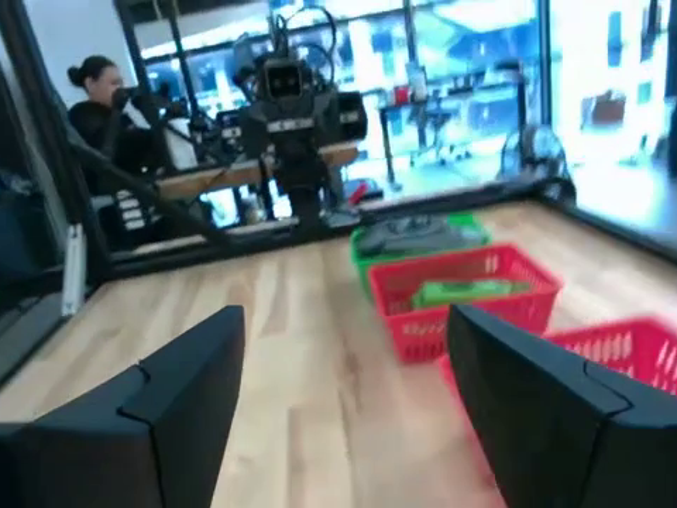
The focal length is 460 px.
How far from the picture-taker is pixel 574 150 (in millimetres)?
3618

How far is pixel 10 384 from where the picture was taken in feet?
1.603

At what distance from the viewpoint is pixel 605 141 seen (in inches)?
140.73

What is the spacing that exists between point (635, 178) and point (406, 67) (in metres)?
1.898

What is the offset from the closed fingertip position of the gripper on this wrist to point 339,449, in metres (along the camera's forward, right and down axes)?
(0.221, -0.004, 0.122)

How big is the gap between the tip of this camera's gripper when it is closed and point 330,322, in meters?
0.401

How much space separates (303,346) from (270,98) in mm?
310

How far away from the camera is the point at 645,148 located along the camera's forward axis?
347.9 centimetres

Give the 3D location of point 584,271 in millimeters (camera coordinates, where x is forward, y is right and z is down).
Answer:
(517, 269, 19)

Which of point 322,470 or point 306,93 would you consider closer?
point 322,470

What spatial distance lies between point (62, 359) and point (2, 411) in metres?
0.093

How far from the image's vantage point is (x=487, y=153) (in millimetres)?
3407

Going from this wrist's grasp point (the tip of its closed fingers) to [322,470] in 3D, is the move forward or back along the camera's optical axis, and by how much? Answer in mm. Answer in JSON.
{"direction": "forward", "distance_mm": 205}

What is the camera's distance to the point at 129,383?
66mm

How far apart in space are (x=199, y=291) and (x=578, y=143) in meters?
3.693

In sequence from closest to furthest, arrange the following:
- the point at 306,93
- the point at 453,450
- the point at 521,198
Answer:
1. the point at 453,450
2. the point at 306,93
3. the point at 521,198

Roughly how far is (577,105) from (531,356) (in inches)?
159.56

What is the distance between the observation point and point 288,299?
0.576 metres

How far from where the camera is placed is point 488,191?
819mm

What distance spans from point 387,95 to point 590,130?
5.233 feet

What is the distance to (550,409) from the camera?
7.1 cm

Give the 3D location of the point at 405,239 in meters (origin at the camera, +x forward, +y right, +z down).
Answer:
(0.520, 0.074, -0.017)

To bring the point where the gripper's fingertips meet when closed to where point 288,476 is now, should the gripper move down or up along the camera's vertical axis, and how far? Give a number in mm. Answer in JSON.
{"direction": "down", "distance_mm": 134}

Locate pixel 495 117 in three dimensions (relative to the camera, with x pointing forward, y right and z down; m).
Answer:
(3.400, 1.139, -0.991)

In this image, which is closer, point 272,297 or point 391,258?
point 391,258

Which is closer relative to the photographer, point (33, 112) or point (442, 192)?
point (33, 112)

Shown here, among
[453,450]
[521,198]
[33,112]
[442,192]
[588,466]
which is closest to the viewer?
[588,466]
